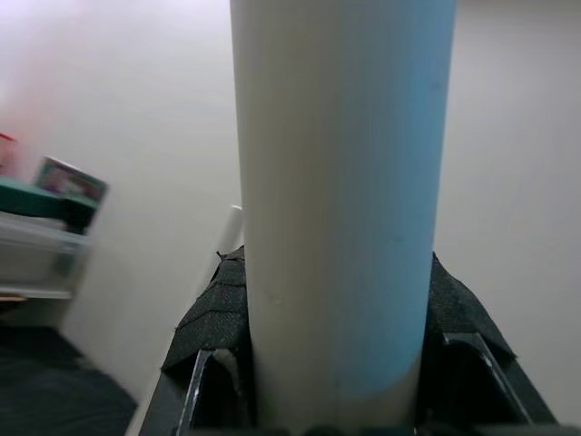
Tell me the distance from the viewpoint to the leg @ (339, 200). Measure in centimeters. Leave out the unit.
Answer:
5.4
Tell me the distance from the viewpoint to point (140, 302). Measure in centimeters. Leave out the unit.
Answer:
79.7
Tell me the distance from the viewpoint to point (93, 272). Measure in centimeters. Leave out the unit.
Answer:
86.6
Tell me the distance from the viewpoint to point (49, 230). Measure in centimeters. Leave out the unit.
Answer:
78.5
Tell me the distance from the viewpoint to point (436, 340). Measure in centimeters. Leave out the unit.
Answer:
6.2
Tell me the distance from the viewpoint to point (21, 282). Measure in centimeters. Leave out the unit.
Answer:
76.9
